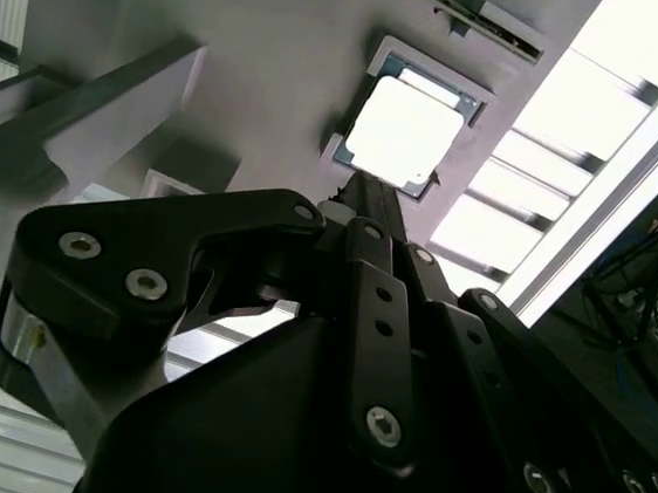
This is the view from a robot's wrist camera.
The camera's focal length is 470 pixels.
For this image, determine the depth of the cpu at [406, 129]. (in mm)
205mm.

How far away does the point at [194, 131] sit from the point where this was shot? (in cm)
22.6cm.

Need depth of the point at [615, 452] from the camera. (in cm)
8.6cm.

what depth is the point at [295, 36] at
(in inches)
7.9in.

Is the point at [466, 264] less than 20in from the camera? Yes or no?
Yes.

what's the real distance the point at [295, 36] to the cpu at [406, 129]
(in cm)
6.4cm.

